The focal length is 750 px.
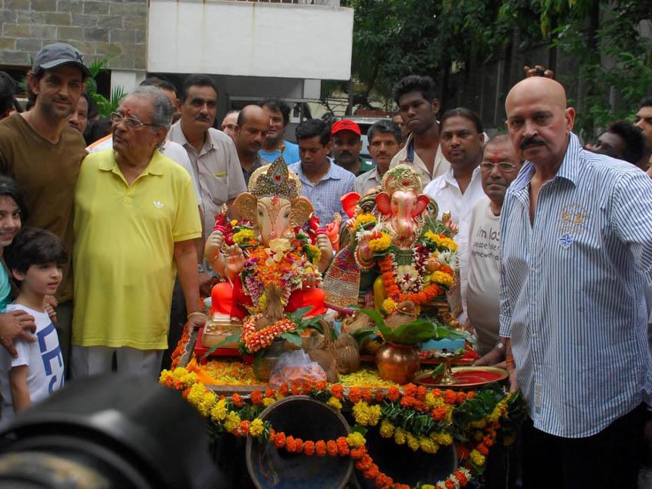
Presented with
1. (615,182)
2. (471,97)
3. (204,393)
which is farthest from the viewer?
(471,97)

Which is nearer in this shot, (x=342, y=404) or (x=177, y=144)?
(x=342, y=404)

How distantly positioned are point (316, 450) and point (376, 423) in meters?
0.28

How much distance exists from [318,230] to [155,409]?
341 cm

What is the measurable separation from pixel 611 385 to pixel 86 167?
2716 mm

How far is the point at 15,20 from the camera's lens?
9.88m

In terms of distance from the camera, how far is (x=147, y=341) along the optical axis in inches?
154

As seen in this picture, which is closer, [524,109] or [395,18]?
[524,109]

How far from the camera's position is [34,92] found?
3808 mm

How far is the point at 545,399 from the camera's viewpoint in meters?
2.78

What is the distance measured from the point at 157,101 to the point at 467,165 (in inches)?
79.3

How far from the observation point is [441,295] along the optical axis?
4.04 m

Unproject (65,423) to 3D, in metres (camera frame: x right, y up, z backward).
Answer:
(-0.26, -0.18, -0.75)

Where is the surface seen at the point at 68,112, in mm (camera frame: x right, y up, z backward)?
(-1256, 645, -3690)

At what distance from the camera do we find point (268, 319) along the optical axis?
3584 millimetres

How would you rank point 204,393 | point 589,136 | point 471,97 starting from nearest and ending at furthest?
1. point 204,393
2. point 589,136
3. point 471,97

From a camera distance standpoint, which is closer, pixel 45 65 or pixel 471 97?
pixel 45 65

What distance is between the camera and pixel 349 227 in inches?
167

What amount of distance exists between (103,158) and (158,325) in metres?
0.91

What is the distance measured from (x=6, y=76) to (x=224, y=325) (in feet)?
7.73

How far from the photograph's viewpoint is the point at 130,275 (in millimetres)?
3837

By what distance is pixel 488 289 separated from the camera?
3.95 m

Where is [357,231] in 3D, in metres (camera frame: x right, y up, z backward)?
(0.18, 0.07, -4.17)
